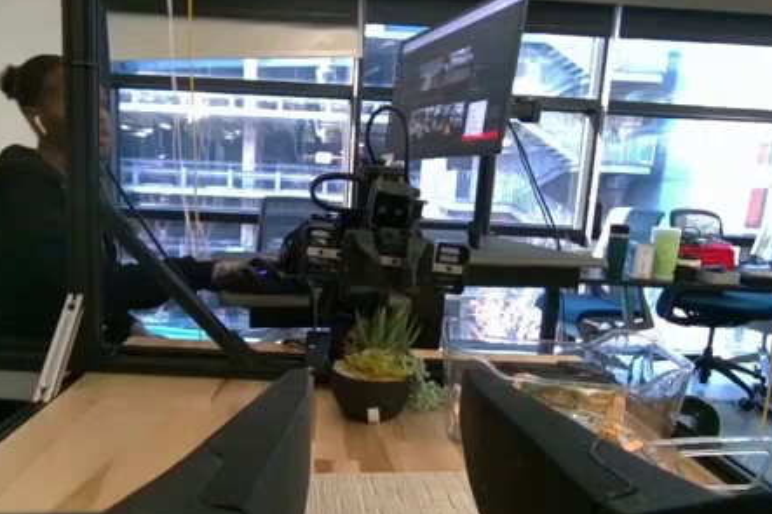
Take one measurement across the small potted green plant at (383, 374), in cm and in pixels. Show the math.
Real size ~ 12.6 cm
Edge pixels: (365, 317), (396, 415)
Apparent size = sqrt((396 - 365)**2 + (415 - 317)**2) = 103 px
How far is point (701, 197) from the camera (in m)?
3.361
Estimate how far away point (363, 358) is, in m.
0.649
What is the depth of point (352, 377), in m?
0.640
